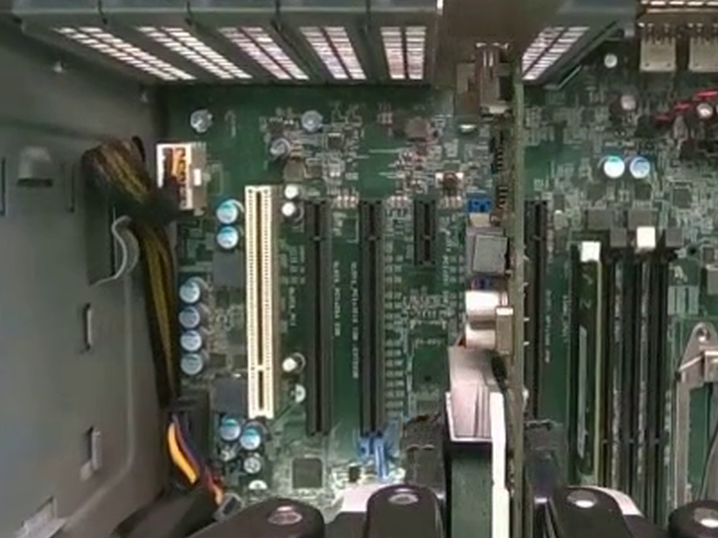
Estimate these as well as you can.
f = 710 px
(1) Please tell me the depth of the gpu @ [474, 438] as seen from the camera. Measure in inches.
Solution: Roughly 5.3 inches.
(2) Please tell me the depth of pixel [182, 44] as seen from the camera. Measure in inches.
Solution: Roughly 7.8 inches.
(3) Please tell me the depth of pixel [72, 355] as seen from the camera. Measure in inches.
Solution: Roughly 8.5 inches.
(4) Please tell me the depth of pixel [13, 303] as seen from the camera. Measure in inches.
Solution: Roughly 7.3 inches.
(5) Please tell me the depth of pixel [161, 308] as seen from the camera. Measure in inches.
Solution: Roughly 10.6 inches.
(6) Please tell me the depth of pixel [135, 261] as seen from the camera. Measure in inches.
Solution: Roughly 9.4 inches.
